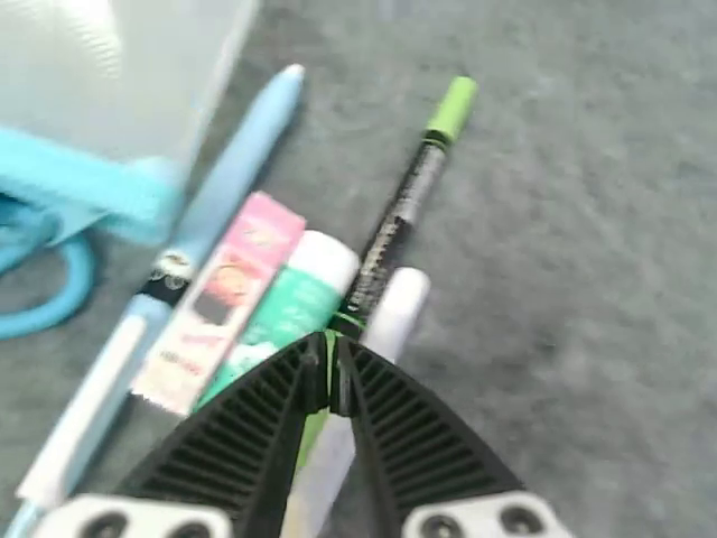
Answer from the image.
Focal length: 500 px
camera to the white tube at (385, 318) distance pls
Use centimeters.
15.2

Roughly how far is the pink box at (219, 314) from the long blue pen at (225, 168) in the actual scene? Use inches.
1.7

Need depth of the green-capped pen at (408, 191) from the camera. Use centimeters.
16.2

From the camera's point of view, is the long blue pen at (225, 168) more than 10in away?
No.

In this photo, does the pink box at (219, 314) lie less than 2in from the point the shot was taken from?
No.

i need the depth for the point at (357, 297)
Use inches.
5.9

